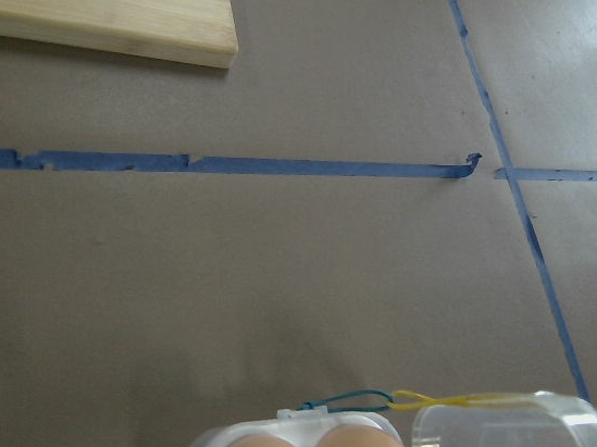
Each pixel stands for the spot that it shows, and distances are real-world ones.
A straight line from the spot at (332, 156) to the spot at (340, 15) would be 12.2 cm long.
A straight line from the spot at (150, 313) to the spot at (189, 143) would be 9.7 cm long.
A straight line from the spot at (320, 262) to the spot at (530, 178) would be 23.0 cm long.
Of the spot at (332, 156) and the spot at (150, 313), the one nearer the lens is the spot at (150, 313).
